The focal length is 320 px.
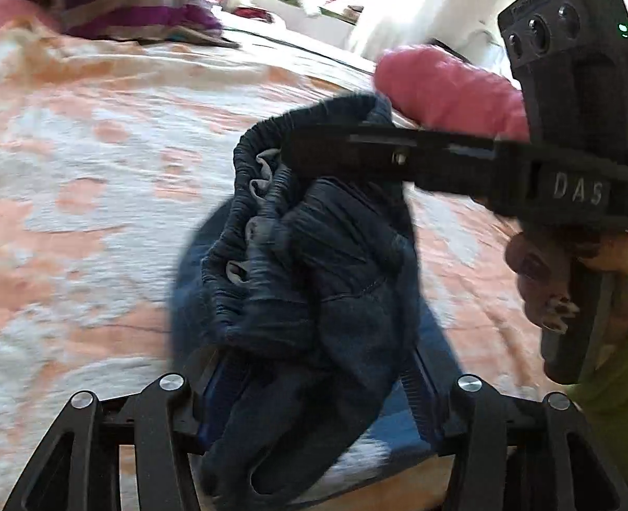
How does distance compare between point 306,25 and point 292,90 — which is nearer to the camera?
point 292,90

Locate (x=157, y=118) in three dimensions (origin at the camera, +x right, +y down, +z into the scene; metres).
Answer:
(-0.210, -0.179, 0.362)

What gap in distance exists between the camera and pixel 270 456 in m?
0.10

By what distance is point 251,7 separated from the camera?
1.96 meters

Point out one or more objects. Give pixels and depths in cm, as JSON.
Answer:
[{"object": "denim pants", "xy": [309, 273], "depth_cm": 9.4}]

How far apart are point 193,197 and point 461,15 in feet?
11.76

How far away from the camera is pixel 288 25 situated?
227.0 cm

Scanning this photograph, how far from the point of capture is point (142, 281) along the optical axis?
20.3 cm

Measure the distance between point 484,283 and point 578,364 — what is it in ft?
0.94

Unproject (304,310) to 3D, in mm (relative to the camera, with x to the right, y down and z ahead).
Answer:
(-3, 16, 94)

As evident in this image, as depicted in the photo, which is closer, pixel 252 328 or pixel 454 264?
pixel 252 328

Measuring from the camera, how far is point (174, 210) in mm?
268

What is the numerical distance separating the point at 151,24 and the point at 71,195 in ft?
1.77

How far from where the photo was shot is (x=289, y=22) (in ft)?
7.38

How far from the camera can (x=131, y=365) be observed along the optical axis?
0.522ft

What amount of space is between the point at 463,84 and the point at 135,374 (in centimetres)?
91.0

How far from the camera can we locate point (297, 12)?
7.234ft

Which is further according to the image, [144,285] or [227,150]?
[227,150]
